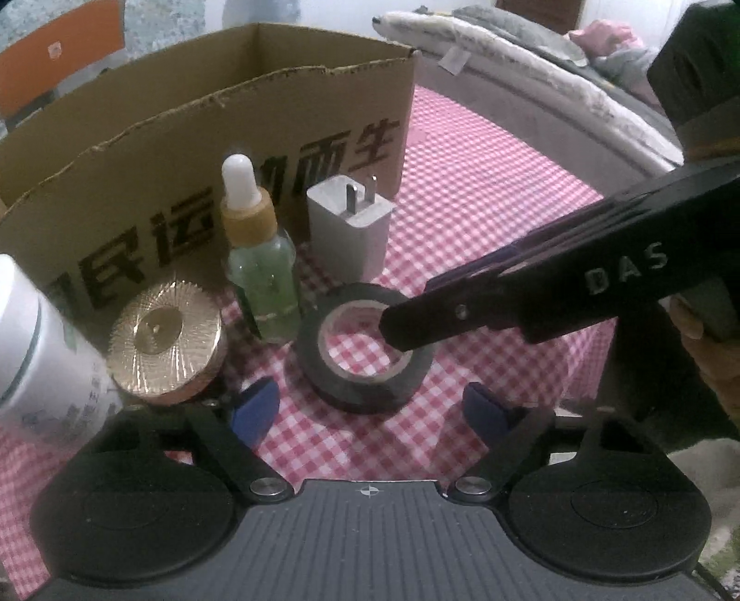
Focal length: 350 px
[request] Need to know the nearer one: the spot at pixel [392, 189] or the spot at pixel [252, 290].
[reply] The spot at pixel [252, 290] is nearer the lens.
[request] What's the camera depth reading for the box located at [194, 153]? Use cm.
[reply] Around 11.8 centimeters.
[request] Range to the spot at pixel [257, 412]? Use cm.
[reply] 11.2 centimeters.
[request] Which has more distance from the camera: the spot at pixel [236, 135] or the spot at pixel [605, 162]?
[reply] the spot at pixel [605, 162]
[request] Work out how far the spot at pixel [377, 110] is from the camera's viewpoint. Use cm.
[reply] Estimated at 17.0 centimeters.
[request] Estimate the distance between the camera and the spot at pixel [393, 385]. Use cm.
[reply] About 14.9 centimeters from the camera.
[request] Length of the straight line joining the box located at [194, 153] and the spot at pixel [257, 412]? Use cm.
[reply] About 10.4 centimeters.
